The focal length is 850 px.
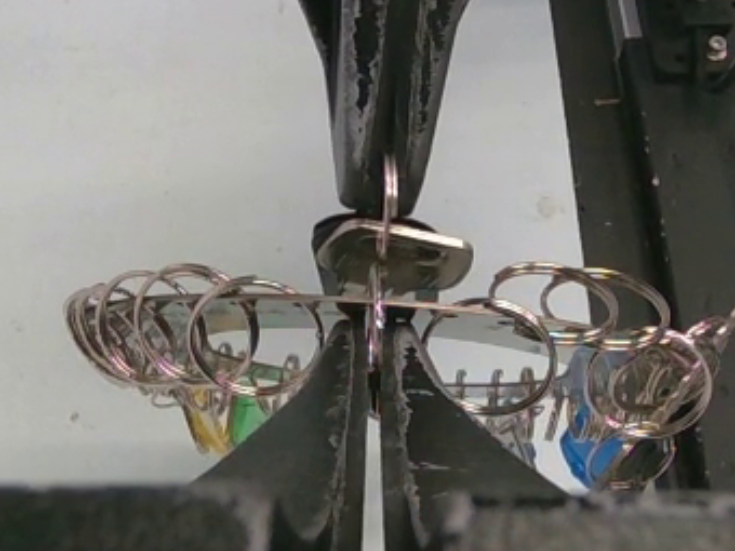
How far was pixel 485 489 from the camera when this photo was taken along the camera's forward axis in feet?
0.262

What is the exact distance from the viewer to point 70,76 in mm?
497

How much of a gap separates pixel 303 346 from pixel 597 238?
16.2 cm

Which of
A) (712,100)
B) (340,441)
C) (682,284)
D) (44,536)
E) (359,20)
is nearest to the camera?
(44,536)

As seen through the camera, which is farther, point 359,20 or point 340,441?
point 359,20

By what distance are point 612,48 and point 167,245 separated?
0.283 meters

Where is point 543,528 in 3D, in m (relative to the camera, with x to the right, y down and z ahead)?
(0.007, 0.010, 0.035)

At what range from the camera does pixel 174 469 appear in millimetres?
392

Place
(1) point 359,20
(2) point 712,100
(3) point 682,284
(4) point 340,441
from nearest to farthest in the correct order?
(4) point 340,441, (1) point 359,20, (3) point 682,284, (2) point 712,100

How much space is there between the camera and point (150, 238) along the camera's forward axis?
445 mm

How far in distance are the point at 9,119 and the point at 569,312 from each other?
1.090ft

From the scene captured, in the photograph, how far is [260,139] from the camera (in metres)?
0.470

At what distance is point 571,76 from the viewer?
1.599 ft

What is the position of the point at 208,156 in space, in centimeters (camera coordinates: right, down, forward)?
(-8.8, -6.6, 46.6)

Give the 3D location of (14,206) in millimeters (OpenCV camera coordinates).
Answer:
(-192, -38, 459)

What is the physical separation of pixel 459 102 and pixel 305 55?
96 mm

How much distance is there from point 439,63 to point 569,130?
355mm

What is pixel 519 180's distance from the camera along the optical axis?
0.453 m

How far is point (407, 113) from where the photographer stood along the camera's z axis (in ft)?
0.444

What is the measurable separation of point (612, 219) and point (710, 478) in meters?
0.140

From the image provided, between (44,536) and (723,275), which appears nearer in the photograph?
(44,536)

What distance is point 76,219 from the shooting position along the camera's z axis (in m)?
0.454

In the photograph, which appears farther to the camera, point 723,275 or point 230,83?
point 230,83
